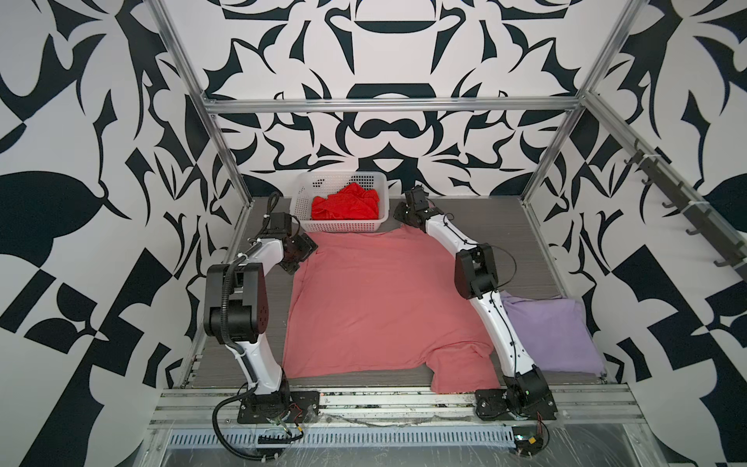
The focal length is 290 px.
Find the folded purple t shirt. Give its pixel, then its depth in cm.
(555, 330), 86.1 cm
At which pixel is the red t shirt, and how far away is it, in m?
(353, 201), 1.143 m
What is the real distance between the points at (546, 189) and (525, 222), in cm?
14.6
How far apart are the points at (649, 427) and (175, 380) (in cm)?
124.0
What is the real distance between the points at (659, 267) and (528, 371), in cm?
39.6
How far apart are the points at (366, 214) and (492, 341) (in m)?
0.615
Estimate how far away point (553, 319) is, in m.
0.879
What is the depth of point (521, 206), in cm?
123.8
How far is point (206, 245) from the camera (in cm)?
100.6
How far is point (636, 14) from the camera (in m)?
0.752
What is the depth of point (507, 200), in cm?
125.1
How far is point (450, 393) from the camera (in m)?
0.785
